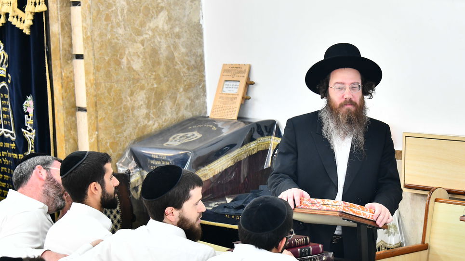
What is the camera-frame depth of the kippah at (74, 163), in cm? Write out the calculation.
Opposite edges: (60, 176), (88, 151)
Physical size across the view ≈ 14.2 cm
Apparent size = √((88 − 60)² + (176 − 151)²) = 38 px
Focal length ≈ 1350 px
Depth = focal length × physical size / apparent size = 1350 × 14.2 / 38 = 504.5 cm
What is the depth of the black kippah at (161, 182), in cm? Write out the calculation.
Opposite edges: (141, 195), (182, 168)
Physical size across the view ≈ 17.2 cm
Apparent size = √((182 − 141)² + (195 − 168)²) = 49 px
Depth = focal length × physical size / apparent size = 1350 × 17.2 / 49 = 473.9 cm
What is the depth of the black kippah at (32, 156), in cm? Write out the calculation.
Opposite edges: (16, 165), (47, 154)
Physical size across the view ≈ 12.8 cm
Apparent size = √((47 − 16)² + (165 − 154)²) = 33 px
Depth = focal length × physical size / apparent size = 1350 × 12.8 / 33 = 523.6 cm
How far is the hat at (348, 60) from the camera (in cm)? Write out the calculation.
Opposite edges: (304, 79), (381, 68)
Physical size across the view ≈ 33.6 cm
Apparent size = √((381 − 304)² + (79 − 68)²) = 78 px
Depth = focal length × physical size / apparent size = 1350 × 33.6 / 78 = 581.5 cm
